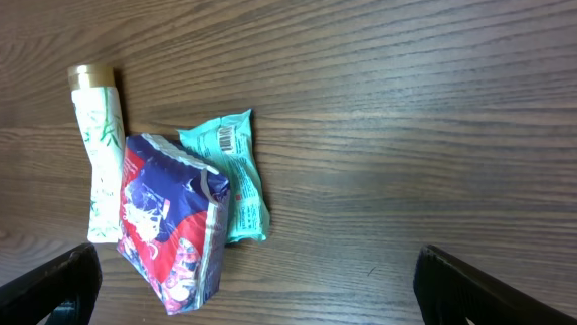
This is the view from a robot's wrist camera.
Prompt: Should a person facing the camera turn left to look at the packet near [174, 193]?
Response: no

Prompt: Swiping the packet near [174, 193] toward the gripper: right or left, from the camera's view?
Response: right

